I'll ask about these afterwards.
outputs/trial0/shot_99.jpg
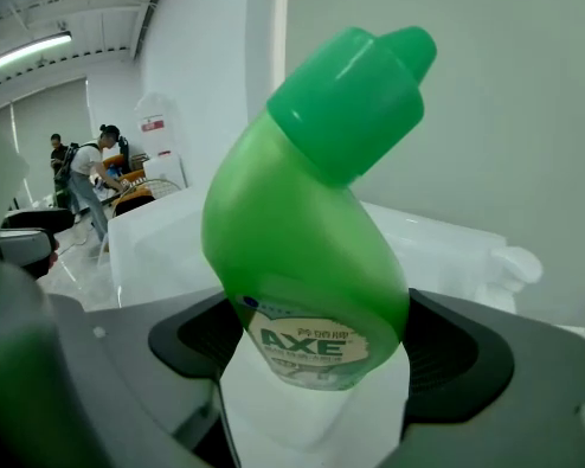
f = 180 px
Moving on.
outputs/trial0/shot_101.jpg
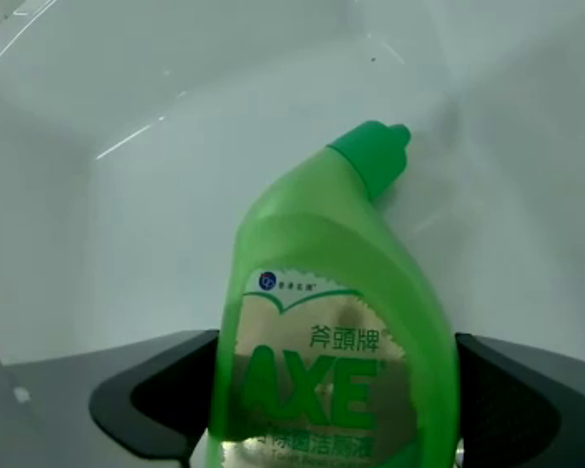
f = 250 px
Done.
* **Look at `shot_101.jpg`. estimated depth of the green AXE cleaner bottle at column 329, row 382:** 0.069 m
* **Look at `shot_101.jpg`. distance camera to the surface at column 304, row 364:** 0.072 m
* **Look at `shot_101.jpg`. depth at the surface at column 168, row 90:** 0.154 m
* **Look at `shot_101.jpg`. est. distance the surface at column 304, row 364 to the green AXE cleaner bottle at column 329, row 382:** 0.009 m
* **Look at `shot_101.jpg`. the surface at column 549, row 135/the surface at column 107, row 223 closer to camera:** the surface at column 549, row 135
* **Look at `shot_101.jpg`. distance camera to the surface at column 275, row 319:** 0.078 m
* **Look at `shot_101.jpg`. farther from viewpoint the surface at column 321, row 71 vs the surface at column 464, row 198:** the surface at column 321, row 71
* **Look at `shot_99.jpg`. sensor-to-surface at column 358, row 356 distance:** 0.086 m
